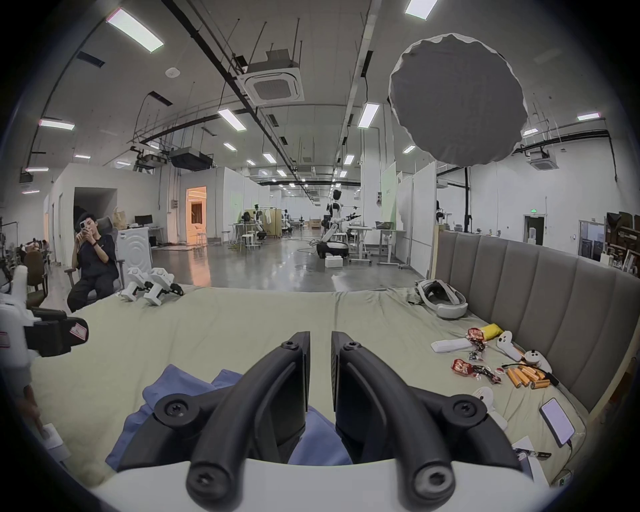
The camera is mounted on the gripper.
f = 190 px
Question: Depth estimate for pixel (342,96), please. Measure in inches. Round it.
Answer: 172 in

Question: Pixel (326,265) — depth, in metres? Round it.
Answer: 3.49 m

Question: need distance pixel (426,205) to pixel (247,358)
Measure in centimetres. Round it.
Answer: 294 cm

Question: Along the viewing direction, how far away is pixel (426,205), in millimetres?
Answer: 2516 mm

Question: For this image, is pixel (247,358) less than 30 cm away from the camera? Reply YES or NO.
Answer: NO

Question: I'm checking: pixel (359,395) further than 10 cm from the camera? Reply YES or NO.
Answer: NO

